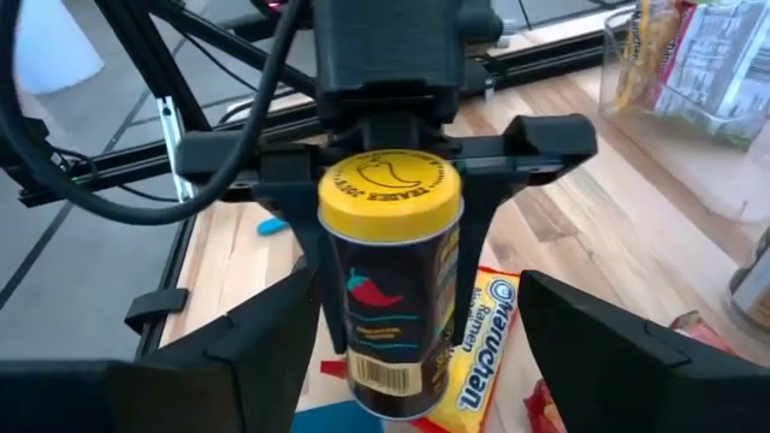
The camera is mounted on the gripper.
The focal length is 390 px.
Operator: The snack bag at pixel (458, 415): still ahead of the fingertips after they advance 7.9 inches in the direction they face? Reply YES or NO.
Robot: NO.
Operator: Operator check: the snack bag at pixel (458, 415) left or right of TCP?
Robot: Right.
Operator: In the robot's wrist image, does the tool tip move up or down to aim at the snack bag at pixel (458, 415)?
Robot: Down.
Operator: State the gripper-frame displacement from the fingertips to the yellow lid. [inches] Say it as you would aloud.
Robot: Zero inches left; one inch up; one inch forward.
